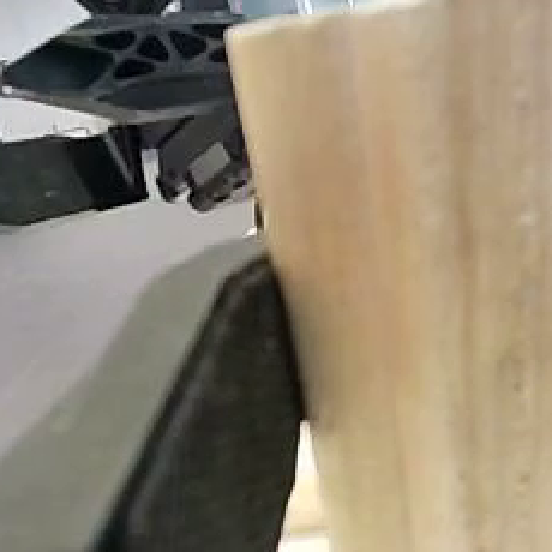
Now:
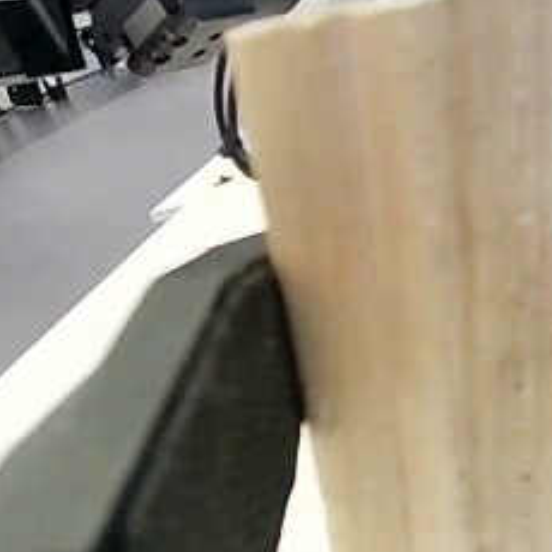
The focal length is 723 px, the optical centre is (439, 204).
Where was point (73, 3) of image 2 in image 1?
[143, 142]
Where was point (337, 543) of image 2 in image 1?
on the gripper
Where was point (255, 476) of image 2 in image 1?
on the gripper
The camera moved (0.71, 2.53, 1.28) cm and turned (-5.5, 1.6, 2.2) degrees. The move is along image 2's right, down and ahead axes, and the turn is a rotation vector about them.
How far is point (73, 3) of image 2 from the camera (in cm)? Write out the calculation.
Same point in image 1: (143, 142)
Lens distortion: small
Without the rotation = (143, 142) rotated by (5.5, -1.6, -2.2) degrees = (112, 82)
Parallax in y = 82 − 3 = 79 px
Pixels from centre = 82 − 204 = -122 px
Depth = (focal length × move down − pixels from centre × move ahead) / parallax = (723 × 2.53 − (-122) × 1.28) / 79 = (1829.19 − (-156.16)) / 79 = 1985.35 / 79 = 25.1 cm
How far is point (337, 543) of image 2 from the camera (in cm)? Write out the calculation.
Same point in image 1: it moves with the camera, so can't triangulate
Depth ≈ 9.8 cm
